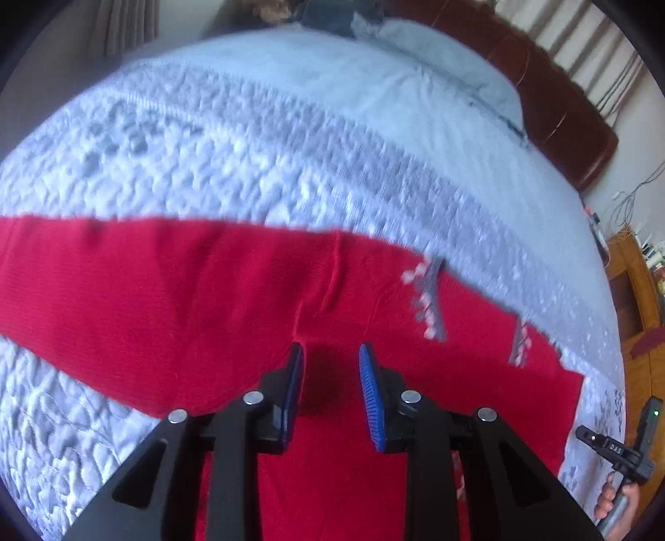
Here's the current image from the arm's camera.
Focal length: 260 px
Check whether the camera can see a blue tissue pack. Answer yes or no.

no

Locate a red knitted garment and estimate the distance from the camera (mm).

(208, 300), 155 mm

Tell me if pixel (123, 197) is nearer to the camera than 100 mm. Answer yes or no.

no

How far is pixel (254, 380) to the quilted bedspread at (187, 158)? [mm]

about 215 mm

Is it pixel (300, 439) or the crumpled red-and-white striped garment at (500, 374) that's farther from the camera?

I can't see the crumpled red-and-white striped garment here.

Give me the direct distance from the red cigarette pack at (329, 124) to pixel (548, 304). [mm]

I can't spot any red cigarette pack.

How far would I have to move to get from pixel (305, 100) to pixel (341, 106) in a straight line? [mm]

about 65 mm

